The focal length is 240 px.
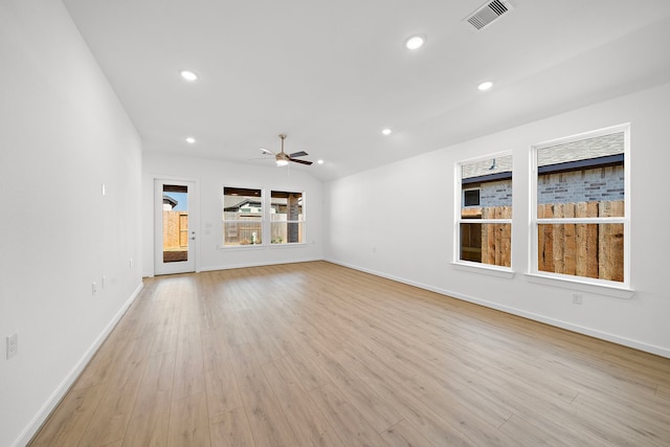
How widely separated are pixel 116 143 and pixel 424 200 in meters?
5.02

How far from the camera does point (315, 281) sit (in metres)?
5.33

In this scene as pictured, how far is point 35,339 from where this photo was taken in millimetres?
1478

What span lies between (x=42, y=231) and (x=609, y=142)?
17.8 feet

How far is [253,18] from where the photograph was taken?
195cm

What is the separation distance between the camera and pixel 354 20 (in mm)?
1956

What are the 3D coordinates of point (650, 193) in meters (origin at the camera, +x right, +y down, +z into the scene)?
(3.25, -0.31, 2.44)

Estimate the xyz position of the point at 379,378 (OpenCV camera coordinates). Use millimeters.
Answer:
(376, 1308, 2000)

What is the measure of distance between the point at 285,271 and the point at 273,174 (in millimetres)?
3027

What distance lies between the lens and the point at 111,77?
2781mm

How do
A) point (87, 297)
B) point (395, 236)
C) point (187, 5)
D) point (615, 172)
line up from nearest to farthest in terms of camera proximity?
point (187, 5)
point (87, 297)
point (615, 172)
point (395, 236)

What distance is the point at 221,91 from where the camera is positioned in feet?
10.1

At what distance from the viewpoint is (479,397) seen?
1788 millimetres

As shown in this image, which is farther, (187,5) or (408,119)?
(408,119)

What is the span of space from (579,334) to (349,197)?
5.31 metres

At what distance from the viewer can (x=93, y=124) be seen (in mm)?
2418

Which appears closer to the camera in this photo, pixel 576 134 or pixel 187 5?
pixel 187 5

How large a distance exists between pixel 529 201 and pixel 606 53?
1.68 meters

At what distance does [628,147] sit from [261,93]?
4.30 meters

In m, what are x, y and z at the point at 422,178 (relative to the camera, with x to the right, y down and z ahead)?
(1.78, -0.92, 4.82)

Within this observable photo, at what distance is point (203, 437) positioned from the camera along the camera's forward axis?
1.43 m

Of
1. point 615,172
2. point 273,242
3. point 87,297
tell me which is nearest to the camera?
point 87,297

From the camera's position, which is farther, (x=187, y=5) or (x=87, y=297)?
(x=87, y=297)
